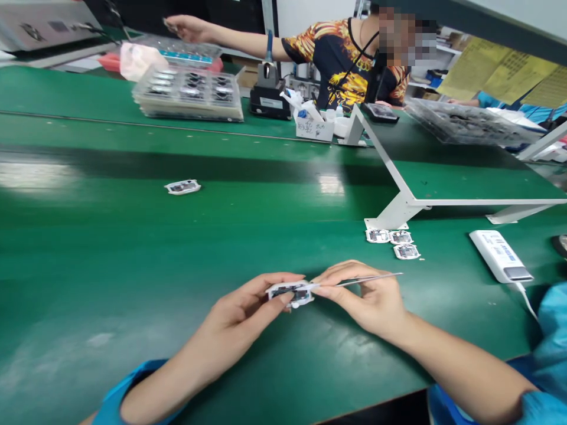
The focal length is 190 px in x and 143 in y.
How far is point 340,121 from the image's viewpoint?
1.918 feet

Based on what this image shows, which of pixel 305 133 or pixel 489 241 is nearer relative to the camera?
pixel 489 241

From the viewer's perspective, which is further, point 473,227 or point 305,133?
point 305,133

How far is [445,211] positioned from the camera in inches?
15.31

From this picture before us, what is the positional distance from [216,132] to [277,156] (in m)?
0.197

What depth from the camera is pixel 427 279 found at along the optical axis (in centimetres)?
28.0

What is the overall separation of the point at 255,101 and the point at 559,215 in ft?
3.638

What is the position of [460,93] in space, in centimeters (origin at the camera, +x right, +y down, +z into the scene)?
(45.3, -43.0, 37.5)

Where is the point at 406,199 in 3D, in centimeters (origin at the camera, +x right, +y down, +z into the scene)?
(18.8, -2.8, 25.4)

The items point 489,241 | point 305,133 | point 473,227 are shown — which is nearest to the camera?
point 489,241

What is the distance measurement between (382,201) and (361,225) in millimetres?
99

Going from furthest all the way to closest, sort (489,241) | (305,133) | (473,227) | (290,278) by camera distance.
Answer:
(305,133), (473,227), (489,241), (290,278)

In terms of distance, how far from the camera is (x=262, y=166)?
1.697 ft

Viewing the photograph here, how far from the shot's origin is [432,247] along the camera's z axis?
0.314m

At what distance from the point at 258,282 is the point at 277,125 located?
0.638 metres

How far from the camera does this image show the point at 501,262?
0.252 metres

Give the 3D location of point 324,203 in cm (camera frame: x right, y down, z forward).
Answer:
(8.7, -2.6, 41.1)

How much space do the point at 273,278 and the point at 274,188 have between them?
28.6cm

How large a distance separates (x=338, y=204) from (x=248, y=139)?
0.378 metres

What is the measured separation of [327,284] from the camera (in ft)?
0.635

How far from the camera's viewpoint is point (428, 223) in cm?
35.9

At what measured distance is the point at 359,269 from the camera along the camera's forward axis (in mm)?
186
